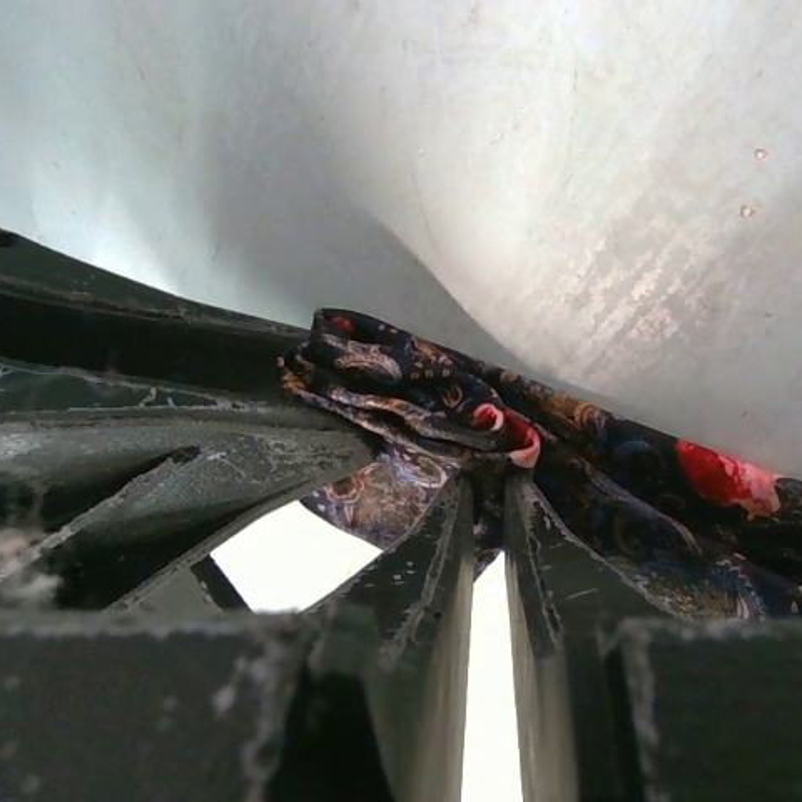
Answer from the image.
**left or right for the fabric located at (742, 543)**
Right.

